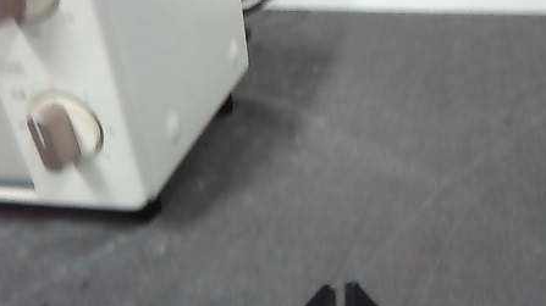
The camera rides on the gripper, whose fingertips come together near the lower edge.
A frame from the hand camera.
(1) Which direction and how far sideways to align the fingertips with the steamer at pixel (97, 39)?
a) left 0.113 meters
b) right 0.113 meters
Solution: a) left 0.113 meters
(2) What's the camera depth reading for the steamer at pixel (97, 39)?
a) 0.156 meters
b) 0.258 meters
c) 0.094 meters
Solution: b) 0.258 meters
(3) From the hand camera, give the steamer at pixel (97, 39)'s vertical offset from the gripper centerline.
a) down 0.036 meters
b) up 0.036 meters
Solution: b) up 0.036 meters
